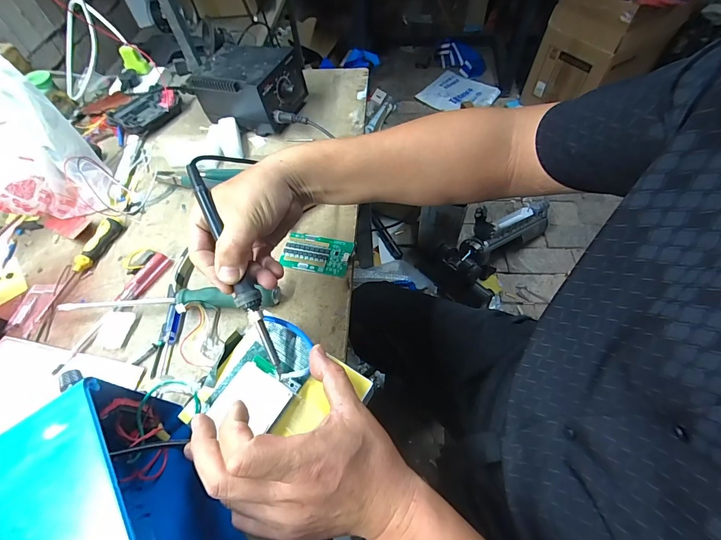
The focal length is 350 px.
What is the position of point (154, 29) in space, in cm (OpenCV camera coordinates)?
(-62.7, -73.4, 107.1)

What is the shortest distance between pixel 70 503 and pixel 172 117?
1.980ft

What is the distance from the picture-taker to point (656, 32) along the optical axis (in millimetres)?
1257

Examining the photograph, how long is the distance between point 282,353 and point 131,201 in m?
0.375

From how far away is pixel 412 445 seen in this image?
977 millimetres

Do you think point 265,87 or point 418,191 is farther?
point 265,87

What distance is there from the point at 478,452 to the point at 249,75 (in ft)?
1.899

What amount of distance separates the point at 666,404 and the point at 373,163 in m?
0.291

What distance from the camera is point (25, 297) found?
45.3 centimetres

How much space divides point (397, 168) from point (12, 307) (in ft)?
1.675

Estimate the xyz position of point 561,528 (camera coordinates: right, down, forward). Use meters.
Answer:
(0.164, 0.211, 0.286)

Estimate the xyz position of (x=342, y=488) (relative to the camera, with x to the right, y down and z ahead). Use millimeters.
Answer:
(-13, 151, 242)

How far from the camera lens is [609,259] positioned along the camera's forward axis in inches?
11.07

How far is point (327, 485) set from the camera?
9.36 inches

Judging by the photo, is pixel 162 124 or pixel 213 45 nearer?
pixel 162 124

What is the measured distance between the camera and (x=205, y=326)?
16.03 inches

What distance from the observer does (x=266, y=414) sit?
0.961 feet

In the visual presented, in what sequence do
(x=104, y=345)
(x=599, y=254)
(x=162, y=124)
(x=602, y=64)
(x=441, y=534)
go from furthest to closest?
(x=602, y=64), (x=162, y=124), (x=104, y=345), (x=599, y=254), (x=441, y=534)

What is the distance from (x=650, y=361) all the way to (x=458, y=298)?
2.866 ft

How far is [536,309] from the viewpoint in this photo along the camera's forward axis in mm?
1141

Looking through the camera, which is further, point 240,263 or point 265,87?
point 265,87

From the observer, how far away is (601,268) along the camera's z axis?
0.939 ft

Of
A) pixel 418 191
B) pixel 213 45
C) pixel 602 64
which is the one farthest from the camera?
pixel 602 64
